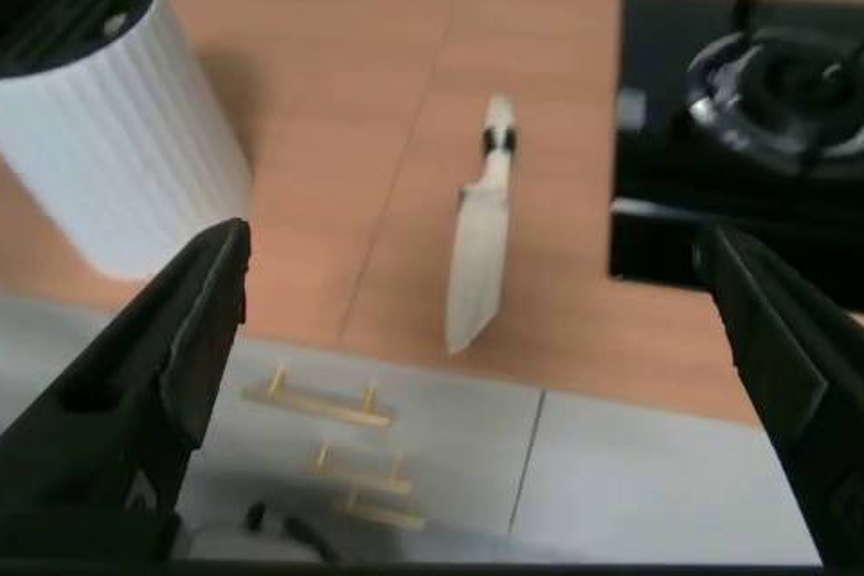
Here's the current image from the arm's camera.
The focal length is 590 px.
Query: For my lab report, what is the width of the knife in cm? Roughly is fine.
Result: 4 cm.
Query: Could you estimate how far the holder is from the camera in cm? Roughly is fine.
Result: 36 cm.
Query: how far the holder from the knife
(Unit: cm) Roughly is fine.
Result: 28 cm.
